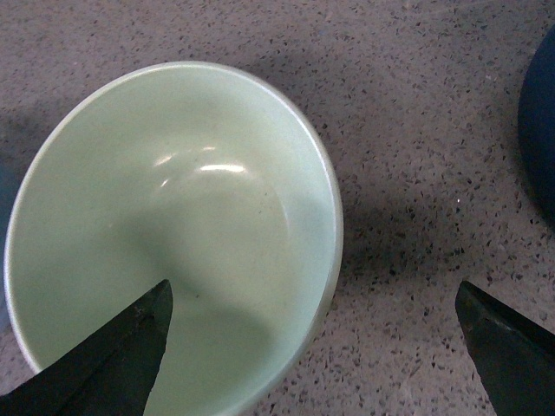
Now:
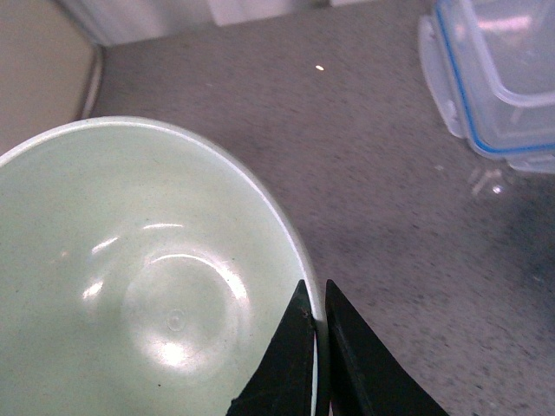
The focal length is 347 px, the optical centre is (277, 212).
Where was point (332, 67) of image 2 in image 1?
out of view
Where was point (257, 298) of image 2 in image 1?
moved
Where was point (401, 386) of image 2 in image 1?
on the gripper
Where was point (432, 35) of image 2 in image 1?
out of view
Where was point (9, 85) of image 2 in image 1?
out of view
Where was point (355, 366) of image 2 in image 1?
on the gripper
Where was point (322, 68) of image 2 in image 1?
out of view
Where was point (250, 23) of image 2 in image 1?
out of view
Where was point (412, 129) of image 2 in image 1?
out of view
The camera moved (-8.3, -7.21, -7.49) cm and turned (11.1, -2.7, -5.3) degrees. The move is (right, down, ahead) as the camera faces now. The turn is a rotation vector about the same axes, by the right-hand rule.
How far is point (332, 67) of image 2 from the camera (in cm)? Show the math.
Same point in image 1: out of view, so can't triangulate
Depth by eye ~ 36.5 cm
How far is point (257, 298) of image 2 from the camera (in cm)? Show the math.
Same point in image 1: it moved, so can't triangulate
Depth by eye ~ 13.1 cm
